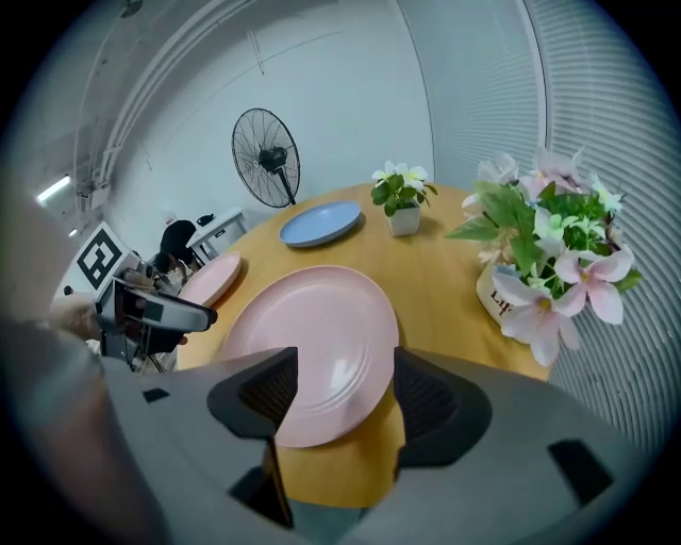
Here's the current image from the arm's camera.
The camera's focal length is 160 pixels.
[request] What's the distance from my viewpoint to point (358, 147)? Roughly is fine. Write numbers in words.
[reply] One hundred thirty centimetres
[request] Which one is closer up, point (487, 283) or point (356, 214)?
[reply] Point (487, 283)
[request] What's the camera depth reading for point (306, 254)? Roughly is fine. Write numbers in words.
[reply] Thirty-nine centimetres
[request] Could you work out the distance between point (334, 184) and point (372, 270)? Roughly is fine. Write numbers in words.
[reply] One hundred sixty-three centimetres
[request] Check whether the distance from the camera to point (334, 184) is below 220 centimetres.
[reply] Yep
